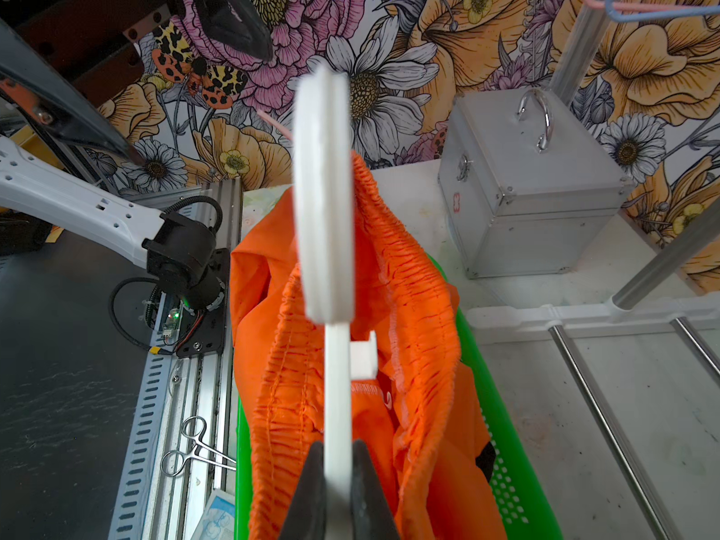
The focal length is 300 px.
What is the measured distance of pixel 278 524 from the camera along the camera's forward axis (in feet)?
0.398

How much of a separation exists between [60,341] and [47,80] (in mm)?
518

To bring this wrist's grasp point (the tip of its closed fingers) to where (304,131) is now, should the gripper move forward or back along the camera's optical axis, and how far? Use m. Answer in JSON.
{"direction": "back", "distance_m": 0.022}

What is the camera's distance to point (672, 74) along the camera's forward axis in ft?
1.710

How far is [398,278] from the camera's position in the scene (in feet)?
0.573

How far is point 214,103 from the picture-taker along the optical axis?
1.889ft

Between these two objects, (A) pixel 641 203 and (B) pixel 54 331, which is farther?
(A) pixel 641 203

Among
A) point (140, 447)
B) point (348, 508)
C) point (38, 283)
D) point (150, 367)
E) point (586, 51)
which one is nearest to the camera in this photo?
point (348, 508)

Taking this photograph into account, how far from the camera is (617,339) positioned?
1.470 feet

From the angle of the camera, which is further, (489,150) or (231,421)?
(489,150)

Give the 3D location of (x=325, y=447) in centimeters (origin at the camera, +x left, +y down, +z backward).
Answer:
(1.0, 4.5, -8.0)

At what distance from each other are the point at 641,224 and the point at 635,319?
0.262 m

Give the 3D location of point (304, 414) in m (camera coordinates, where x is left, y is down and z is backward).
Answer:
(0.032, 0.077, -0.168)

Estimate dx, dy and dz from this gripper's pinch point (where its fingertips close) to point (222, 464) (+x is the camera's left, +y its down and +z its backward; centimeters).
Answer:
(16.7, 17.4, -26.7)

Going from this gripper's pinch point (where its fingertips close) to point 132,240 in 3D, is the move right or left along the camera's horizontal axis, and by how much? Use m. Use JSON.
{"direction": "left", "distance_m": 0.265}

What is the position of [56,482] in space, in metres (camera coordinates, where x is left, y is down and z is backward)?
(0.387, 0.252, -0.347)

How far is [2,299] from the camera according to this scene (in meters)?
0.511

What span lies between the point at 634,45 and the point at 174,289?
32.65 inches

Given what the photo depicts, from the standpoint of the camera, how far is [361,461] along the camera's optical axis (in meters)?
0.080

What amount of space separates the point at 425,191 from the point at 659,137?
377 millimetres

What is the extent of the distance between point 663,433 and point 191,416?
1.945 feet

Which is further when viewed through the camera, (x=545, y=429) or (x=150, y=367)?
(x=150, y=367)

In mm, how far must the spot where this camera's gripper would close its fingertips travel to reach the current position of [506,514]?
276

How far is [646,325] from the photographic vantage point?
0.431m

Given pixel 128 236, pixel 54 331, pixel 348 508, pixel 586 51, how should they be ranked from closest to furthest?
pixel 348 508, pixel 128 236, pixel 54 331, pixel 586 51

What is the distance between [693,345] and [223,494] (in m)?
0.614

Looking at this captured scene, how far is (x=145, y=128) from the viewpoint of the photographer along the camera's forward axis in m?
0.582
